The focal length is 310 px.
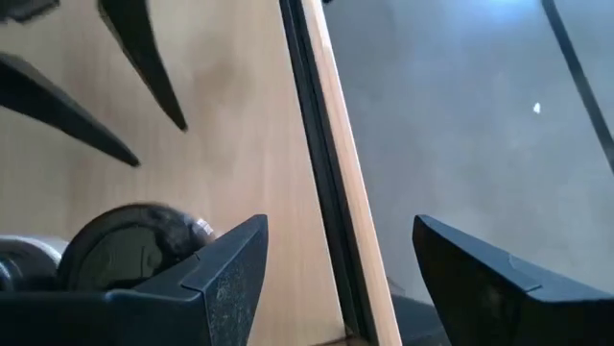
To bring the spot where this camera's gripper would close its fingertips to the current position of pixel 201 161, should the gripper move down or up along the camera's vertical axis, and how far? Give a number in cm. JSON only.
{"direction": "up", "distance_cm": 2.6}

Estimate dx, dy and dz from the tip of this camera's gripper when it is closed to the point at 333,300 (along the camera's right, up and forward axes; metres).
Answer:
(0.002, -0.062, 0.087)

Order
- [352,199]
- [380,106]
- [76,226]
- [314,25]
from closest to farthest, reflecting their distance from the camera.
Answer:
1. [76,226]
2. [352,199]
3. [314,25]
4. [380,106]

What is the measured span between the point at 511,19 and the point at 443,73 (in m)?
0.493

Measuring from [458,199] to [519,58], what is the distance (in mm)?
750

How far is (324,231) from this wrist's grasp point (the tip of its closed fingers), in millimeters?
100

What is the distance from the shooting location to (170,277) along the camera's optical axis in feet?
0.206

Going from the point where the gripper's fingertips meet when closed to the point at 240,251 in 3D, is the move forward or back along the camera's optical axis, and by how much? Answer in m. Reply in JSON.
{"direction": "back", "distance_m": 0.033}

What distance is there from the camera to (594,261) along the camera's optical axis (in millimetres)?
1193

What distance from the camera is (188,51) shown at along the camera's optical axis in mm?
222

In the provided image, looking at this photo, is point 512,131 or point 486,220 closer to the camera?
point 486,220

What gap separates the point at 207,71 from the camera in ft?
0.724

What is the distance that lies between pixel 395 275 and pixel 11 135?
1.060 meters

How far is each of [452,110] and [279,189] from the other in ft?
4.043

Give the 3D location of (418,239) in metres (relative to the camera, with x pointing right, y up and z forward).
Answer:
(0.034, -0.022, 0.101)

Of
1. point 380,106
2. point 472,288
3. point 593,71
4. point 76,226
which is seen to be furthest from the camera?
point 593,71

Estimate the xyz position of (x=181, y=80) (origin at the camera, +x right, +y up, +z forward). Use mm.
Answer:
(-92, 65, 216)

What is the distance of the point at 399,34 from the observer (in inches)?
51.49

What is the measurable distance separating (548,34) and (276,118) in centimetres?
176.7

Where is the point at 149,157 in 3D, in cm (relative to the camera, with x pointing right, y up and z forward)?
(-10.6, 1.0, 20.0)

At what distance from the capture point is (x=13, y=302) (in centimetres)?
3.4

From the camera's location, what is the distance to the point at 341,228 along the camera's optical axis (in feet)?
0.750

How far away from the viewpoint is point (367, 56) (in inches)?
49.54

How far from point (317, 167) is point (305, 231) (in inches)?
1.89

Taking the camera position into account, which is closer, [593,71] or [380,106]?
[380,106]

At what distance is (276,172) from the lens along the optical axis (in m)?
0.210

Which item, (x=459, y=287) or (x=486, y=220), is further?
(x=486, y=220)
